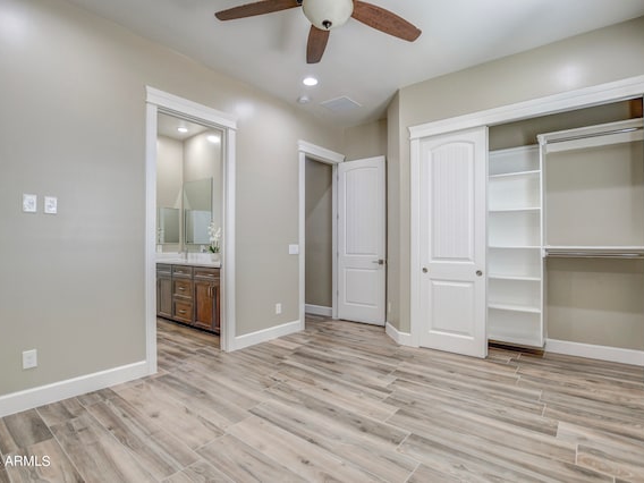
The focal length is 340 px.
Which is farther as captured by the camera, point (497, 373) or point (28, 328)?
point (497, 373)

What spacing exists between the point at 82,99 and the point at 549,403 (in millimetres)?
4142

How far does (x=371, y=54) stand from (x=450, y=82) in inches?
37.6

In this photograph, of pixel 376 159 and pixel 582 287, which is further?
pixel 376 159

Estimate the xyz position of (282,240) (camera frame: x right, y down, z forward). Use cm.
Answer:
(-48, -1, 430)

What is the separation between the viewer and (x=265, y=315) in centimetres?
408

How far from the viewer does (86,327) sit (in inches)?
106

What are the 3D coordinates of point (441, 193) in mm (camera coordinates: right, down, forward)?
(1281, -515, 3632)

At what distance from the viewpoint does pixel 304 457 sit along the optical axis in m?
1.86

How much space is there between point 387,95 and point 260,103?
1508 mm

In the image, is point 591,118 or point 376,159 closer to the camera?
point 591,118

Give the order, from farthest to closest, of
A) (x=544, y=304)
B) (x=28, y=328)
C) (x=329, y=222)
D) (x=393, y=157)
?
1. (x=329, y=222)
2. (x=393, y=157)
3. (x=544, y=304)
4. (x=28, y=328)

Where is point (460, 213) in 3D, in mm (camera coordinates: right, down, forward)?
(1441, -288, 3514)

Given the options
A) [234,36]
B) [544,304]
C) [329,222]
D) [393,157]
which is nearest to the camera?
[234,36]

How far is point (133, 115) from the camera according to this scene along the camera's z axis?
2.94m

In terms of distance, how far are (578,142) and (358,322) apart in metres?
3.38

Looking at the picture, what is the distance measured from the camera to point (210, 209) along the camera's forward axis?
5522 millimetres

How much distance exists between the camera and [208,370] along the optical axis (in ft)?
10.3

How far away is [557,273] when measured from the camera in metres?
3.52

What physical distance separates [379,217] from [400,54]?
2054mm

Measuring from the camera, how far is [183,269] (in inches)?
184

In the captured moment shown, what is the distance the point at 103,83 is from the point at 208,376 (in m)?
2.54

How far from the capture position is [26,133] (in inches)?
95.5
